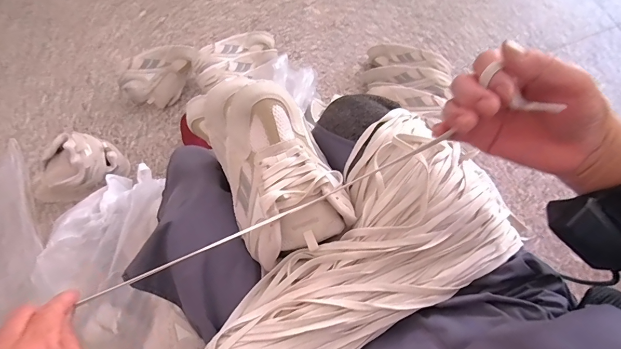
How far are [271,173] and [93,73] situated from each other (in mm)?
855

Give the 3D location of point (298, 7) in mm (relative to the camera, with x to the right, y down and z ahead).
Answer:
(-37, -514, 1066)

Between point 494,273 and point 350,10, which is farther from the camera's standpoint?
point 350,10

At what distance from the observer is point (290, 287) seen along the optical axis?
1.187 feet

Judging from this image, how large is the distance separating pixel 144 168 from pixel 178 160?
16.3 cm

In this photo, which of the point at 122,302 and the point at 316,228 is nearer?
the point at 316,228

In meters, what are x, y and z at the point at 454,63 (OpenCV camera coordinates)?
(0.414, -0.318, 0.998)

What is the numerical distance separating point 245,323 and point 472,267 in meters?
0.236

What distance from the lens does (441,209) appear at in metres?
0.358

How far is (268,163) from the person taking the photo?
374 millimetres

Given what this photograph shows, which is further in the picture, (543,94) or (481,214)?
(481,214)

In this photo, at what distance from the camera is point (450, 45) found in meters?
1.026

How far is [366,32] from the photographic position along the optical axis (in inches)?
40.92

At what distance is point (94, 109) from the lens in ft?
3.011

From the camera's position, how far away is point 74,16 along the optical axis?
1023mm

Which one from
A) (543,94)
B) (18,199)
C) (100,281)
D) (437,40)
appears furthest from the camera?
(437,40)

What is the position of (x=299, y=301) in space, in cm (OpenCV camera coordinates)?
(-1.1, 12.8, 34.9)

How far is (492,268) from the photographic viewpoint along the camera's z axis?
13.98 inches

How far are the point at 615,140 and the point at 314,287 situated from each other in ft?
0.913

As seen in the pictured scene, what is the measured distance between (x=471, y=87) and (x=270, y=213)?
0.219 m

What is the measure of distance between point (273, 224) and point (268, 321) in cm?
9.4

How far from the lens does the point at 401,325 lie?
13.66 inches

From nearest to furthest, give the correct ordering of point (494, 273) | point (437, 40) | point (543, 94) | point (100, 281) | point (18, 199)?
point (543, 94), point (494, 273), point (100, 281), point (18, 199), point (437, 40)
